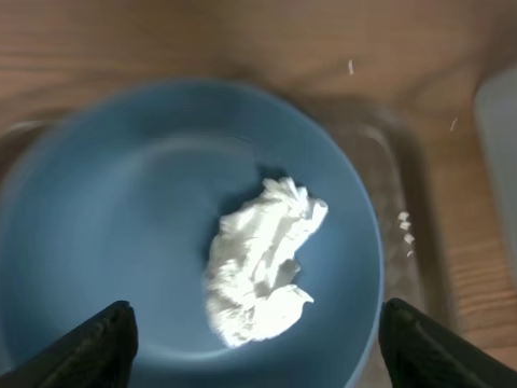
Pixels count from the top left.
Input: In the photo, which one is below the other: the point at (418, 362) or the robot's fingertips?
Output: In the photo, the point at (418, 362) is below the robot's fingertips.
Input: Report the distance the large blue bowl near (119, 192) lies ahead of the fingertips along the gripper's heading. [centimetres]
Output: Roughly 12.4 cm ahead of the tips.
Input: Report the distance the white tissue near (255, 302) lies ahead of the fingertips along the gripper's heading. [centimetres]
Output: Roughly 7.6 cm ahead of the tips.
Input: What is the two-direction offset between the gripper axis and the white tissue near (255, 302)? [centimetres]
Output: You'd move 0.1 cm right and 6.6 cm down.
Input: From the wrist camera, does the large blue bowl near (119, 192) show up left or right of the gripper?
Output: Left!
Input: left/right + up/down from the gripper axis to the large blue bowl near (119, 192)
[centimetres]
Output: You'd move 8.3 cm left and 2.2 cm down.
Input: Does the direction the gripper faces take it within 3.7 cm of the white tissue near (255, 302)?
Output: No.
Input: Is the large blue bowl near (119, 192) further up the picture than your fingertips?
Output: Yes.
